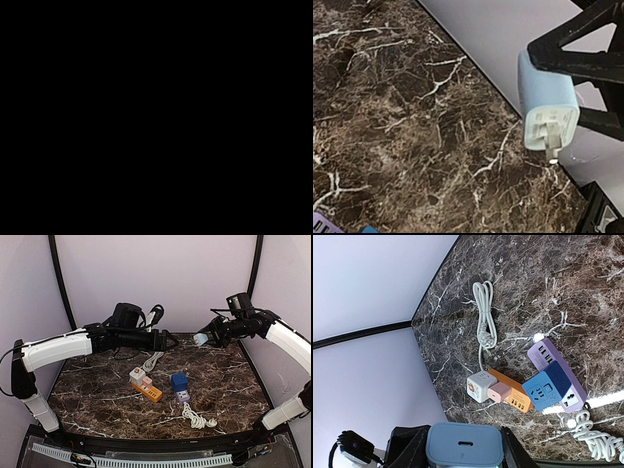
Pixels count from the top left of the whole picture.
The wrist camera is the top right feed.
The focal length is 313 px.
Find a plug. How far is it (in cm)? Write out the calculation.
Pixel: (547, 100)
Edge pixels: (522, 109), (577, 102)
Apparent size = sqrt((577 - 522)**2 + (109 - 102)**2) = 55 px
Real size ~ 2.7 cm
Distance = focal length * real size / apparent size = 313 * 2.7 / 55 = 15.4 cm
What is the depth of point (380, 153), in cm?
42.5
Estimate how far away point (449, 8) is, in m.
0.703
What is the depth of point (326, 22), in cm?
48.5
